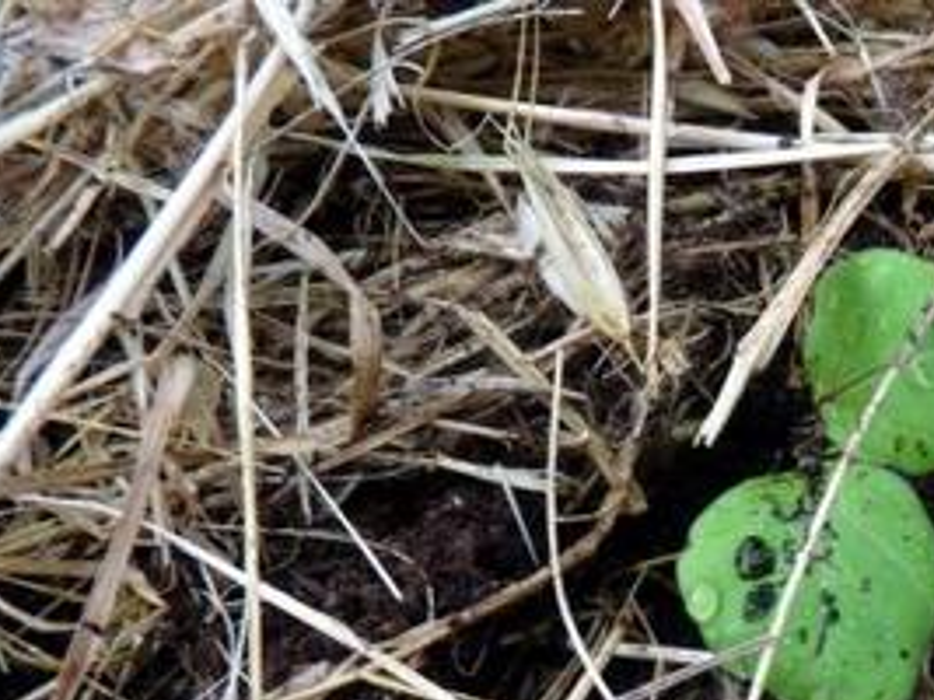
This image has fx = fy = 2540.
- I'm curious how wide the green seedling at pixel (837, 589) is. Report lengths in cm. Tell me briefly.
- To grasp the green seedling at pixel (837, 589), the gripper must open about 2.7 centimeters.
